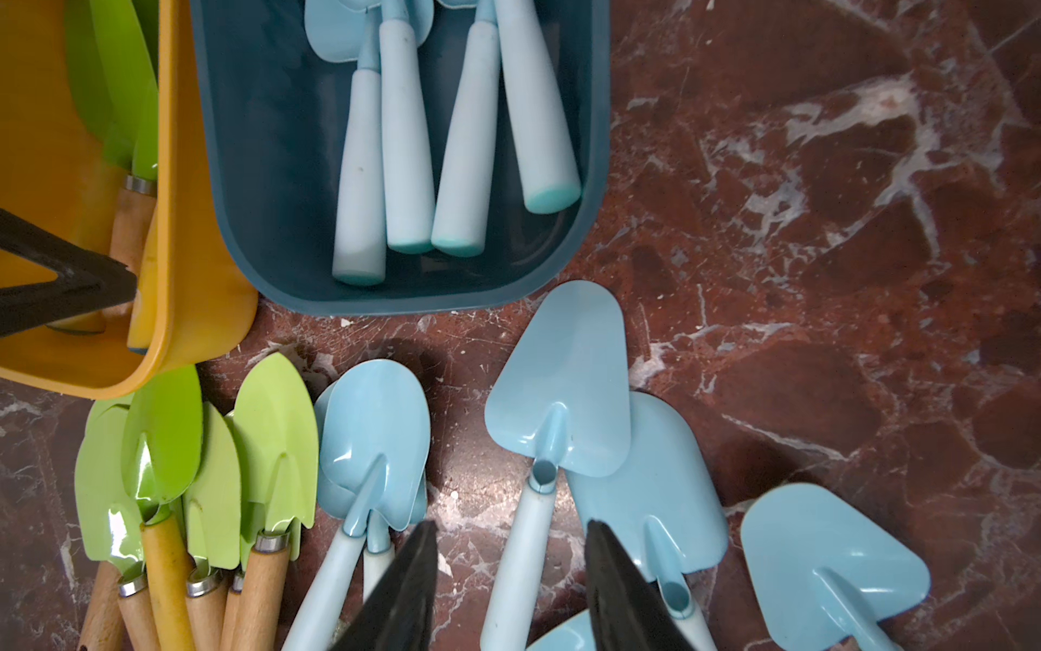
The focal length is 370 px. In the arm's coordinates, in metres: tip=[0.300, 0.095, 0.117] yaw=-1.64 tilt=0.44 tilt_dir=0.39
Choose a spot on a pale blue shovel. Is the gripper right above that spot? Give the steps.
Pale blue shovel: pixel (836, 577)
Spot straight below the gripper: (549, 420)
Gap right in the picture ≈ 0.141 m
Gap up in the picture ≈ -0.069 m
Picture right, in the arm's axes = (cos(yaw), sin(yaw)) = (cos(-1.64), sin(-1.64)) = (-0.069, -0.998)
Picture up, in the arm's axes = (-sin(yaw), cos(yaw)) = (0.998, -0.069)
Move = gap right × picture right + gap up × picture up = 0.141 × (-0.069, -0.998) + (-0.069) × (0.998, -0.069) = (-0.079, -0.136) m
New position = tip + move = (0.300, 0.095) + (-0.079, -0.136) = (0.221, -0.041) m
Length of the move = √((-0.079)² + (-0.136)²) = 0.157 m
Lined up (within 0.02 m)? 0.157 ≥ 0.02, so no
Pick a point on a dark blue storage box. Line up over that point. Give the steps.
Dark blue storage box: pixel (276, 96)
Spot straight below the gripper: (549, 420)
Gap right in the picture ≈ -0.137 m
Gap up in the picture ≈ 0.151 m
Picture right, in the arm's axes = (cos(yaw), sin(yaw)) = (cos(-1.64), sin(-1.64)) = (-0.069, -0.998)
Picture up, in the arm's axes = (-sin(yaw), cos(yaw)) = (0.998, -0.069)
Move = gap right × picture right + gap up × picture up = -0.137 × (-0.069, -0.998) + 0.151 × (0.998, -0.069) = (0.160, 0.126) m
New position = tip + move = (0.300, 0.095) + (0.160, 0.126) = (0.460, 0.221) m
Length of the move = √(0.160² + 0.126²) = 0.204 m
Lined up to begin with (within 0.02 m)? 0.204 ≥ 0.02, so no
